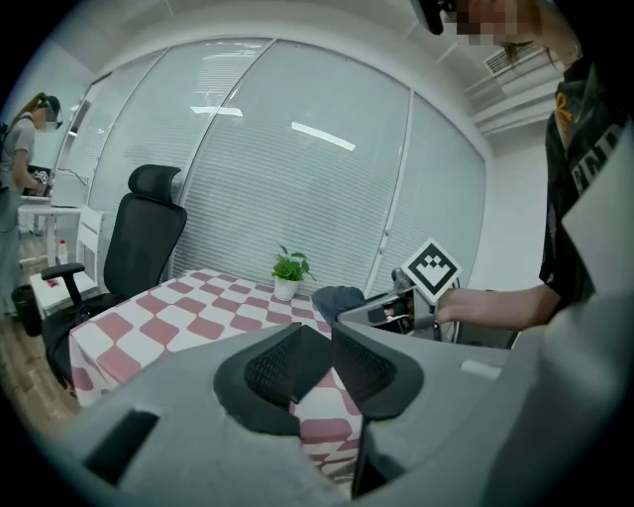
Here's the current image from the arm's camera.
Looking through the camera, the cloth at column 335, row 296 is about 24.4 centimeters away.
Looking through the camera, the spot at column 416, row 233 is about 82.5 centimeters away.
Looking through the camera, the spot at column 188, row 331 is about 25.6 centimeters away.
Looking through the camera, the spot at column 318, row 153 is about 68.0 centimeters away.
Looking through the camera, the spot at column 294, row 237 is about 71.6 centimeters away.
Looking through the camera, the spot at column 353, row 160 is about 71.2 centimeters away.
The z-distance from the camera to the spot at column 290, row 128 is 63.8 centimeters.
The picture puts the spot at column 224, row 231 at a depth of 65.7 centimeters.
